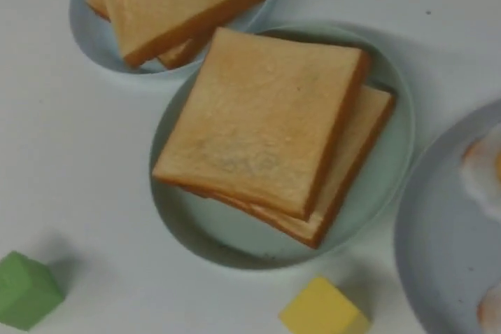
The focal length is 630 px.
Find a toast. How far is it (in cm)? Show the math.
Position in the image: (250, 145)
Edge pixels: (230, 197), (292, 41)
Size in pixels = sqrt((292 - 230)^2 + (197 - 41)^2) = 168 px
Physical size ≈ 10.9 cm
Distance = focal length * physical size / size in pixels = 630 * 10.9 / 168 = 40.9 cm
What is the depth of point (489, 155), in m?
0.386
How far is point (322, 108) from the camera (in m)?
0.389
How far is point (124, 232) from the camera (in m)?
0.450
